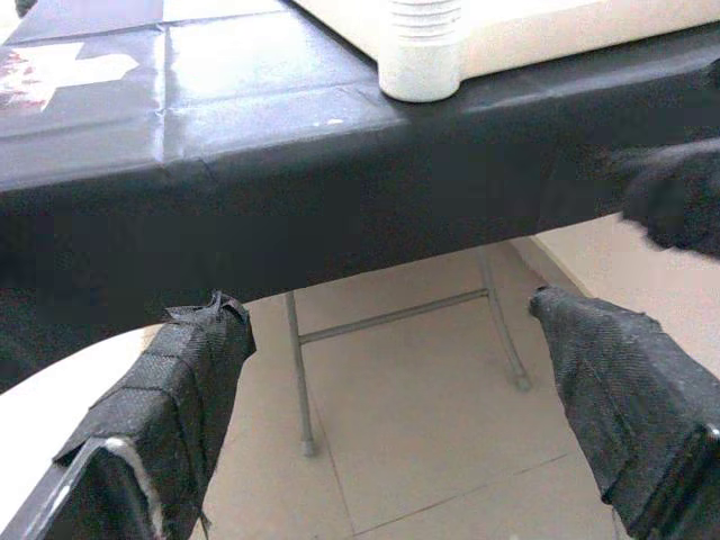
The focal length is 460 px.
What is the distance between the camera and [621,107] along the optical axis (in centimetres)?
27.6

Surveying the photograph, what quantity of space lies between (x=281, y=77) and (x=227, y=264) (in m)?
0.152

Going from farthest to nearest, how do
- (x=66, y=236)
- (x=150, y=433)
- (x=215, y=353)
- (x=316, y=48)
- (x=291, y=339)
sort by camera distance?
(x=291, y=339) > (x=316, y=48) > (x=66, y=236) > (x=215, y=353) > (x=150, y=433)

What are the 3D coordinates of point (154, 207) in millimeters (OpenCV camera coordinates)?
(-113, -33, 244)

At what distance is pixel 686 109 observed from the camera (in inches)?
11.31

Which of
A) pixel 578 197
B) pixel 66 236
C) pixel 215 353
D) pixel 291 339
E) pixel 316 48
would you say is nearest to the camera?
pixel 215 353

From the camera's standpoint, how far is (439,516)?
0.758m

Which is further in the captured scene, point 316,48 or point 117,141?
point 316,48

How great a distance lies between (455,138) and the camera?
0.858 feet

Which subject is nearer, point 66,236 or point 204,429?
point 204,429

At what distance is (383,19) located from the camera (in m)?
0.252

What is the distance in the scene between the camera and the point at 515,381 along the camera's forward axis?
90.8cm

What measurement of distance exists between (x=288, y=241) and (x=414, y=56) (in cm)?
12.5

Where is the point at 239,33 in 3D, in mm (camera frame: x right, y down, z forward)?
(-112, -211, 405)

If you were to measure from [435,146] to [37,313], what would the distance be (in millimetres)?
247

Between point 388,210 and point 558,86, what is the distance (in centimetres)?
13.2

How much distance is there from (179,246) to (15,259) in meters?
0.083

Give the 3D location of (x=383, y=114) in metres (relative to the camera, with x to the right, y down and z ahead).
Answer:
(0.011, -0.094, 0.275)

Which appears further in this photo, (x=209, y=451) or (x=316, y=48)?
(x=316, y=48)

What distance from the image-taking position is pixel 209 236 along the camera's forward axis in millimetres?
258

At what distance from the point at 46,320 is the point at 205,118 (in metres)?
0.152

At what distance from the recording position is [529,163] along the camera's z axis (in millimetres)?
277

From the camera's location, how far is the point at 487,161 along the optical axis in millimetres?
270
